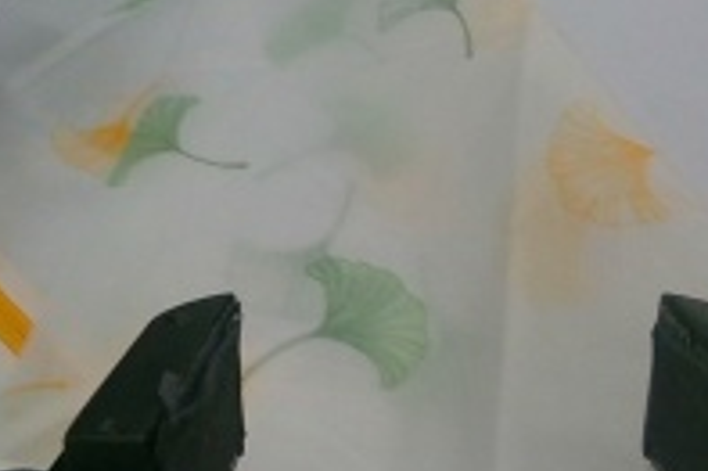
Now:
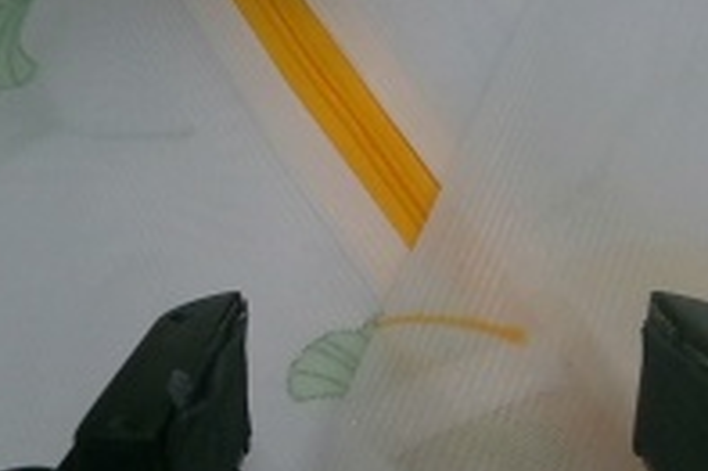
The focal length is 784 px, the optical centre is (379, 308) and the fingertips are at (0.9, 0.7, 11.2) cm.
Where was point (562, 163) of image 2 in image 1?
[98, 298]
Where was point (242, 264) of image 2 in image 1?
out of view
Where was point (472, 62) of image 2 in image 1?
[53, 259]
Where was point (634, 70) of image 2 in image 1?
[138, 248]
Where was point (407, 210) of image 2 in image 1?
[15, 338]
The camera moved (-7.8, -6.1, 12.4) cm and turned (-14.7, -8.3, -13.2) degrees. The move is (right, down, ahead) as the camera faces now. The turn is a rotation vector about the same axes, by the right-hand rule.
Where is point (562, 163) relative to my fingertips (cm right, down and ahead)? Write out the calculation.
Match in image 1: (98, 298)
Lens distortion: small
Corrected for the turn = (98, 298) rotated by (14.7, 8.3, 13.2) degrees = (243, 45)
Shift in x = 243 − 562 = -319 px
Pixels from centre = 243 − 379 = -136 px
Depth = (focal length × move right − pixels from centre × move ahead) ÷ shift = (784 × (-7.8) − (-136) × 12.4) ÷ (-319) = (-6115.2 − (-1686.4)) ÷ (-319) = -4428.8 ÷ (-319) = 13.9 cm
Right of the camera = (x − centre x) × depth ÷ focal length = (562 − 379) × 13.9 ÷ 784 = 3.2 cm
Down from the camera = (y − centre y) × depth ÷ focal length = (163 − 308) × 13.9 ÷ 784 = -2.6 cm
From the fingertips = (right, down, depth) − fingertips = (3.2, -2.6, 13.9) − (0.9, 0.7, 11.2) = (2.3, -3.3, 2.7) cm
Would the fingertips close on that exact spot? no
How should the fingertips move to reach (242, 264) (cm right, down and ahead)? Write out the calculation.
Match in image 1: out of view, so can't triangulate
Estimated depth ≈ 14.1 cm
Right of the camera = (x − centre x) × depth ÷ focal length = (242 − 379) × 14.1 ÷ 784 = -2.5 cm
Down from the camera = (y − centre y) × depth ÷ focal length = (264 − 308) × 14.1 ÷ 784 = -0.8 cm
From the fingertips = (right, down, depth) − fingertips = (-2.5, -0.8, 14.1) − (0.9, 0.7, 11.2) = (-3.4, -1.5, 2.9) cm
Would the fingertips close on that exact spot? no
